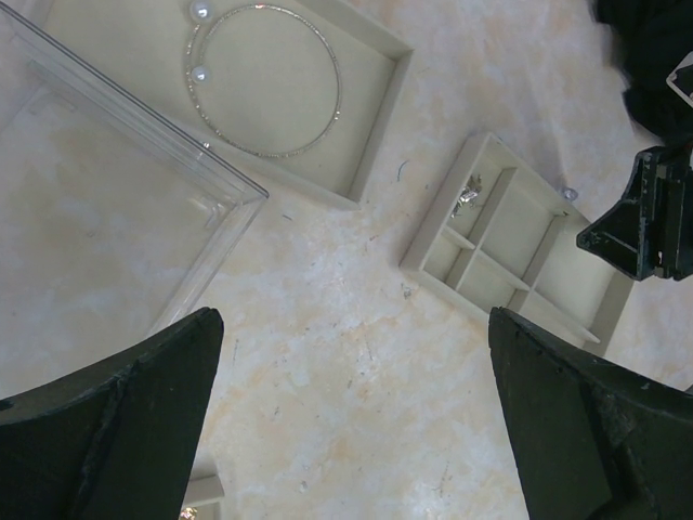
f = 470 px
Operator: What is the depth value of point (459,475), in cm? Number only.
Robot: 41.6
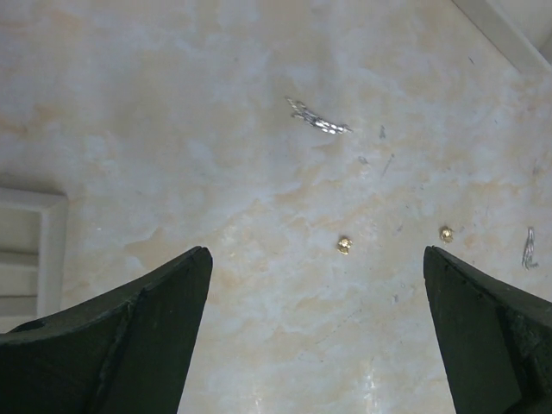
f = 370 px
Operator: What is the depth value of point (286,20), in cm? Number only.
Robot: 25.0
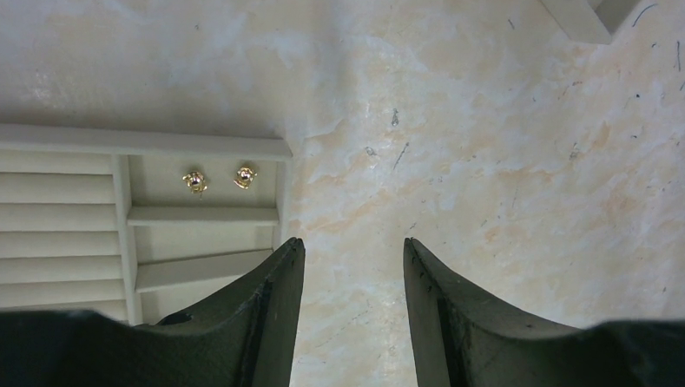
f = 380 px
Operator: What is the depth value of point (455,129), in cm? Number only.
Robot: 24.6
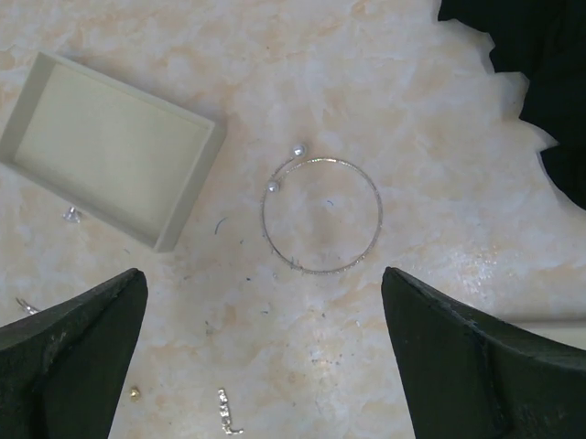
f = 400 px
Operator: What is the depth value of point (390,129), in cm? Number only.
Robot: 35.4
